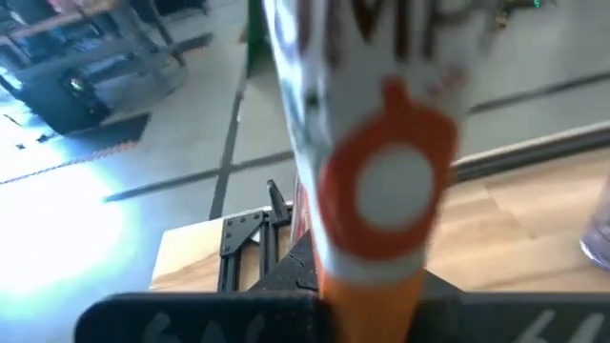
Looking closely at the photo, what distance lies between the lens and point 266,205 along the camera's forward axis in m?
1.65

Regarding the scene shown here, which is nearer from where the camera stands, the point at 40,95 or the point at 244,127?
the point at 244,127

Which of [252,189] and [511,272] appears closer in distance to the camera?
[511,272]

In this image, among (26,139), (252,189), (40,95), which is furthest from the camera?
(26,139)

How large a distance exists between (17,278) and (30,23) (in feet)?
6.92

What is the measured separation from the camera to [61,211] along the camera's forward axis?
2.23 meters

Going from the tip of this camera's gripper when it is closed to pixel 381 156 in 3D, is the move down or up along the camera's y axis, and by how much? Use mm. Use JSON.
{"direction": "up", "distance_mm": 22}

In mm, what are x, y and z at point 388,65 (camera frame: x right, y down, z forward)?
(12, -16, 46)

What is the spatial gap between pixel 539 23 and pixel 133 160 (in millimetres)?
3106

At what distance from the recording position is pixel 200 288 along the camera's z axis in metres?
0.40

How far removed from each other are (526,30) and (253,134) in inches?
78.43

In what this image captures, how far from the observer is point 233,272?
15.49 inches

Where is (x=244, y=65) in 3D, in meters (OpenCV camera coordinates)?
(-0.617, -1.064, 3.003)

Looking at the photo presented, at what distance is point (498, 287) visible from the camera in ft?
1.04

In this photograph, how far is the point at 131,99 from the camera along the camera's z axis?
322.1cm

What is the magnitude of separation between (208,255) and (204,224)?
61 mm

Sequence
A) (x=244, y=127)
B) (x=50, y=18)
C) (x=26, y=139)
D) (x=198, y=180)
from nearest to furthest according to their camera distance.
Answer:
(x=198, y=180), (x=244, y=127), (x=50, y=18), (x=26, y=139)

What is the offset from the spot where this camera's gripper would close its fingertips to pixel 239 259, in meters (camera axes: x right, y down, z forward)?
(-0.101, 0.094, 0.300)

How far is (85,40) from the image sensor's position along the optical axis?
302.4 cm

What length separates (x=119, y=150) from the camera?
102.23 inches

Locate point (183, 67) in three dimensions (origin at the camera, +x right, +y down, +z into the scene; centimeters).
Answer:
(-138.9, -119.9, 343.1)

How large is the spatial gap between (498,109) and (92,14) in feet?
10.12

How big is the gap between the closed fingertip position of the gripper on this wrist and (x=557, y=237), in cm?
34.9

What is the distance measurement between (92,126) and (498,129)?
3488mm

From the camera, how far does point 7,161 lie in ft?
9.93

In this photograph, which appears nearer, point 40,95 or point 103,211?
point 103,211

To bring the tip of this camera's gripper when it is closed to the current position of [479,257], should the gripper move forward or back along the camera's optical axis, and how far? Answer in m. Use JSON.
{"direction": "forward", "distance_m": 0.231}
